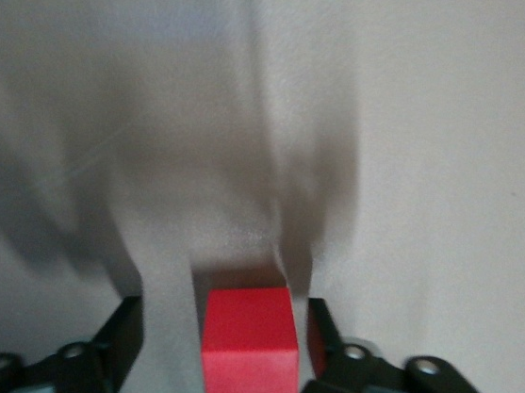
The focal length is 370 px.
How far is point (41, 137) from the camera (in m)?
0.14
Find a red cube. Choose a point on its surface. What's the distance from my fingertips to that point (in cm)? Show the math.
Where the fingertips would meet: pixel (225, 328), depth ≈ 16.4 cm
Red cube: pixel (249, 347), depth ≈ 12.7 cm
Forward = object depth - fingertip depth = 12.7 - 16.4 = -3.7 cm
Right of the fingertips ≈ 1.1 cm
Down from the fingertips ≈ -0.7 cm
Total distance = √(forward² + right² + down²) = √((-3.7)² + 1.1² + (-0.7)²) = 3.9 cm
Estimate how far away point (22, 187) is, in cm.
14.6
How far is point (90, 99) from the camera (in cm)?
13.6
